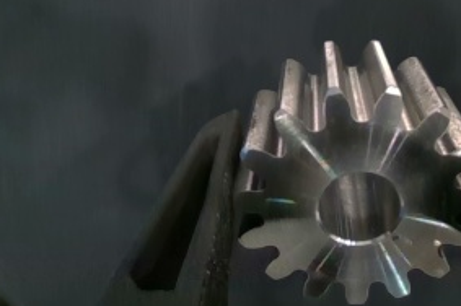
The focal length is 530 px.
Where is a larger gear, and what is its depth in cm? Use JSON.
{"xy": [360, 150], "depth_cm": 9.8}
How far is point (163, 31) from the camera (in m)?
0.17
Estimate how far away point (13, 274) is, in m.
0.21
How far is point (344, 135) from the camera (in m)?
0.10
